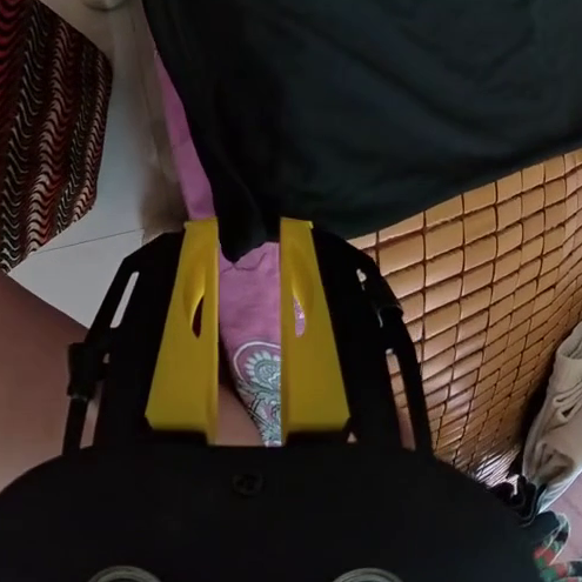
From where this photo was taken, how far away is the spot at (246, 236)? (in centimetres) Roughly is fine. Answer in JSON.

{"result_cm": 27}

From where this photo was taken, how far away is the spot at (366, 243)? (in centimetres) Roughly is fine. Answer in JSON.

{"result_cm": 32}

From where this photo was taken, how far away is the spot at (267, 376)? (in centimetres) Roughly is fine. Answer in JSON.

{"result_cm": 40}

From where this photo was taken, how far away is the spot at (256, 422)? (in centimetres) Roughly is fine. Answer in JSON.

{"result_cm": 45}

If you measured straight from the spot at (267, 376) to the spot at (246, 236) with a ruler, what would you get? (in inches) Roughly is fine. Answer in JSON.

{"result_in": 8}

